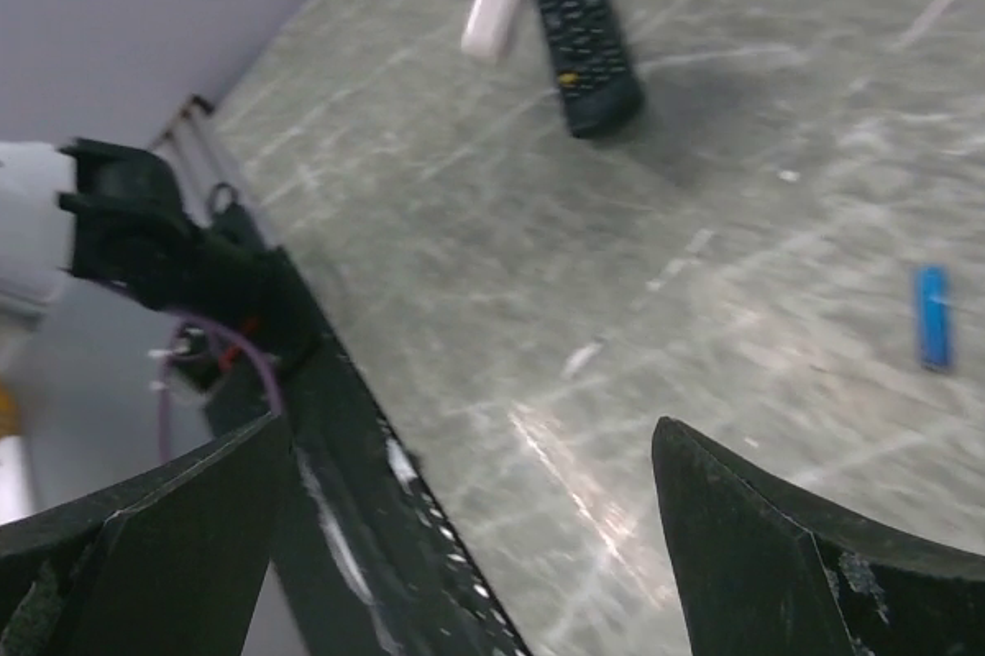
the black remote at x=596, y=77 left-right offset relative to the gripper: Right: 6.3 cm.
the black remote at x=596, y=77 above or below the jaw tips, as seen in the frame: Above.
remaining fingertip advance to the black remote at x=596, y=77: 28.2 cm.
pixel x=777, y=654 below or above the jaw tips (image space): Below.
